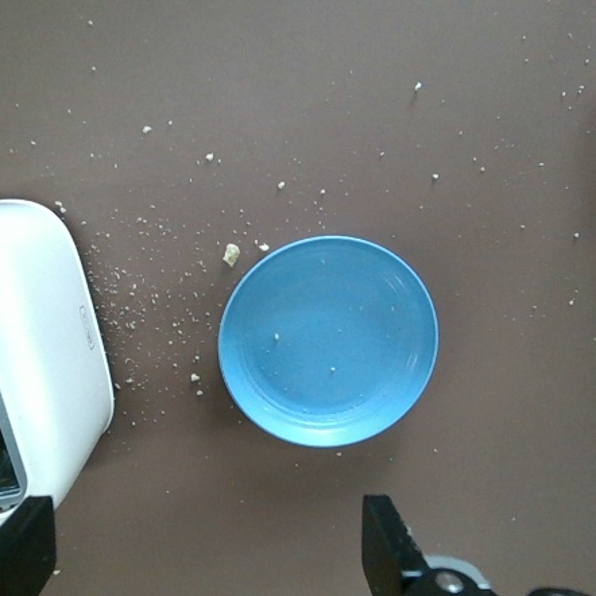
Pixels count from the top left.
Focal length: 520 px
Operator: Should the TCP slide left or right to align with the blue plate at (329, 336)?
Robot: Right
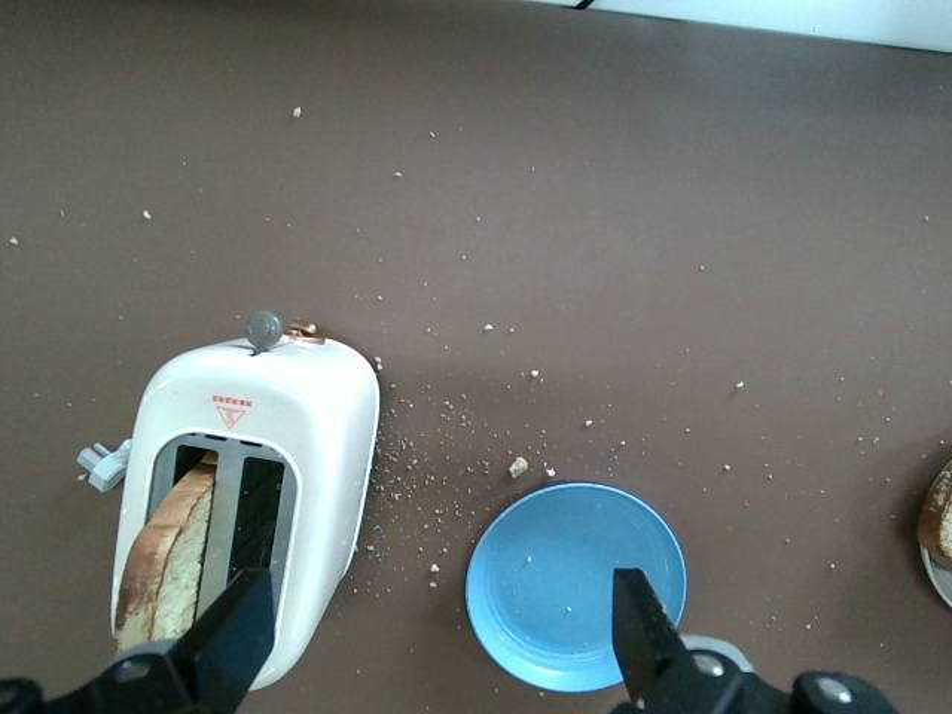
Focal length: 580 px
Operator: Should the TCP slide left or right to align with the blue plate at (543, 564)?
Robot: Right
